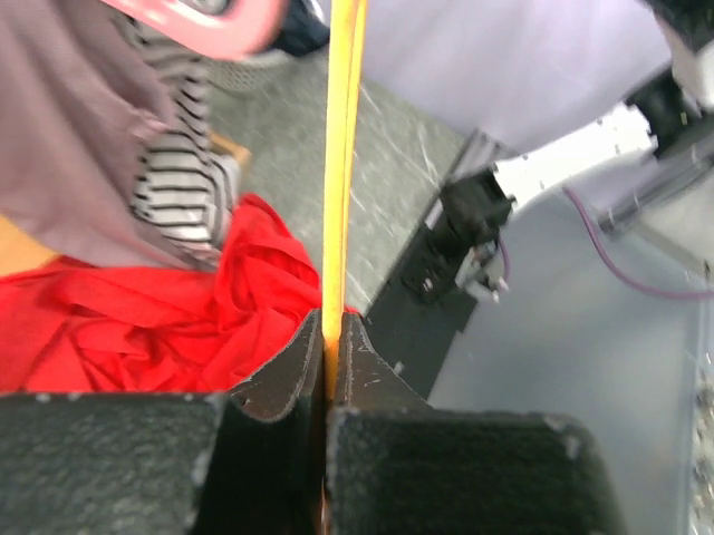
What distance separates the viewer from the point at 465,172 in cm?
76.1

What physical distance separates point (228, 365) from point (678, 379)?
69.3cm

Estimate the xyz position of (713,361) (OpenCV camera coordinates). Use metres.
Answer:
(0.599, 0.153, 0.723)

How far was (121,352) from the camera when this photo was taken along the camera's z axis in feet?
1.367

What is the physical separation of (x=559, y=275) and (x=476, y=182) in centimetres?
27.8

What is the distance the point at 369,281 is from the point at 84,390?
35.3cm

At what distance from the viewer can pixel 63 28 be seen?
230 millimetres

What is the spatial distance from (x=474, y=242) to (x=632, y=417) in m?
0.357

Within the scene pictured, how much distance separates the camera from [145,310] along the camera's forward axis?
1.416 feet

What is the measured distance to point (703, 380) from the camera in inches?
27.37

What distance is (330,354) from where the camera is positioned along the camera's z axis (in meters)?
0.106

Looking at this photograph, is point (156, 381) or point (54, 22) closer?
point (54, 22)

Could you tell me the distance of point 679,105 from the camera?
0.492 meters

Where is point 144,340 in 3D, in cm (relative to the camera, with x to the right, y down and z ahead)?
(-21.1, 7.0, 43.4)

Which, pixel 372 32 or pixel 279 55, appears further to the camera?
pixel 372 32

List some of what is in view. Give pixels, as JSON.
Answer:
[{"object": "hanger", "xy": [340, 167]}]

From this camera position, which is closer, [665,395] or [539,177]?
[539,177]

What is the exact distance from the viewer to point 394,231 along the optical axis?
25.89 inches
